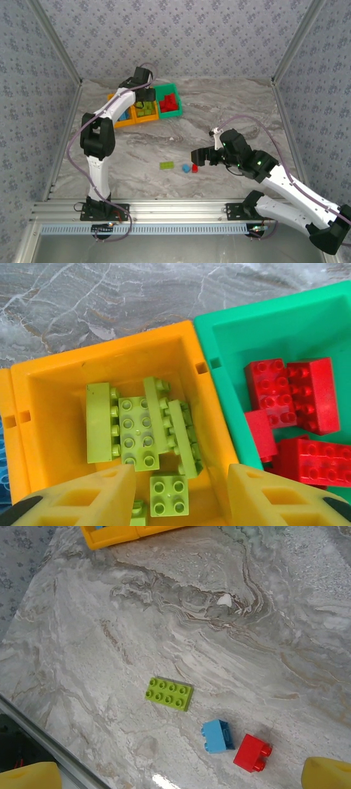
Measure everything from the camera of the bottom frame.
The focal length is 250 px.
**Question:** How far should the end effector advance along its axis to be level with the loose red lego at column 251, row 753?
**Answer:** 4.4 in

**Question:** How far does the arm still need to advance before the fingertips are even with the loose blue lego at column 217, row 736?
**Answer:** 5.3 in

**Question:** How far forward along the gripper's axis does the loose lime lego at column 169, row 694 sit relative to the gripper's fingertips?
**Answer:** 8.3 in

